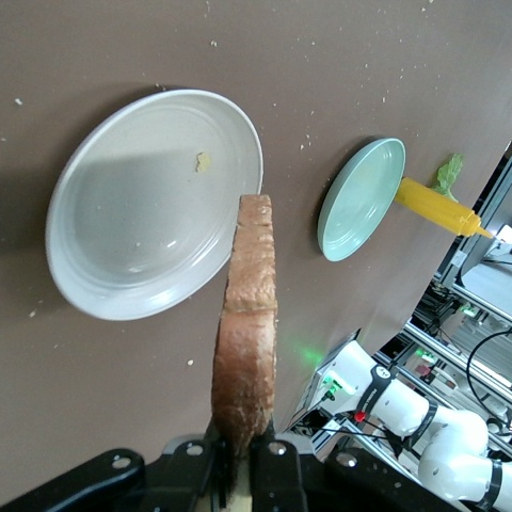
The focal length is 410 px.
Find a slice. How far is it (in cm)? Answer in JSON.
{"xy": [246, 332], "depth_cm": 12.1}
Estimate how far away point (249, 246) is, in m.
0.16
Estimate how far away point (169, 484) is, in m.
0.10
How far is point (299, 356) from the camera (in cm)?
85.7
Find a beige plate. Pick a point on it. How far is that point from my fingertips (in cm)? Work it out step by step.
Where the fingertips would meet: pixel (244, 416), depth ~ 16.4 cm
Beige plate: pixel (140, 212), depth ~ 33.0 cm
Ahead = object depth - fingertip depth = 33.0 - 16.4 = 16.6 cm
Right of the fingertips ~ -9.4 cm
Down from the fingertips ~ -10.1 cm
Distance = sqrt(ahead**2 + right**2 + down**2) = sqrt(16.6**2 + (-9.4)**2 + (-10.1)**2) = 21.6 cm
